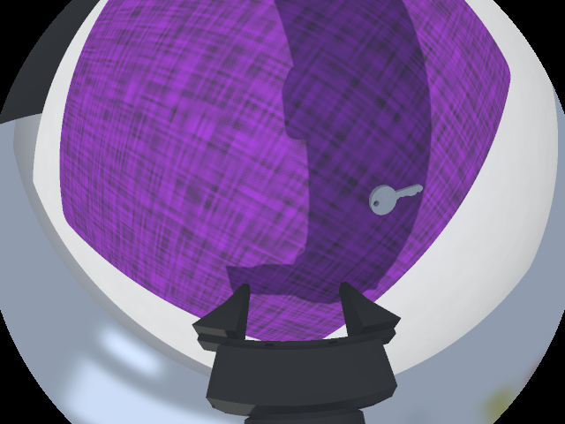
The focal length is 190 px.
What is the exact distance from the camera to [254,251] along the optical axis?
12.5cm

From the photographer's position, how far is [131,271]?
145mm

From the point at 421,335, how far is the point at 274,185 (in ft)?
1.18

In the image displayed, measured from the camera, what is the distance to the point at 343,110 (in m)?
0.09

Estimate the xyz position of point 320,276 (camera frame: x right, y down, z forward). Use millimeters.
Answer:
(29, 50, 135)

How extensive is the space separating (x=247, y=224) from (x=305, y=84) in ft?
0.29

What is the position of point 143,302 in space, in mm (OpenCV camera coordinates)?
(-177, 115, 171)

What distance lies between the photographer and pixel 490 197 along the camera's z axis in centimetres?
10.3

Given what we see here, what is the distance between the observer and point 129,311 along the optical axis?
19.0cm

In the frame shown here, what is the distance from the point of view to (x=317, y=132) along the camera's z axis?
9.2 cm

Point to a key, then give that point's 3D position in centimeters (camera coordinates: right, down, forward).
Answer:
(389, 197), at (6.7, -0.9, 10.3)

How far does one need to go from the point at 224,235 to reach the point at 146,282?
0.12 meters

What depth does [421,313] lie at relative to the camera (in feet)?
0.57

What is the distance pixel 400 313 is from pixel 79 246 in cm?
42.5

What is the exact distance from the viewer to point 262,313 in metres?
0.16
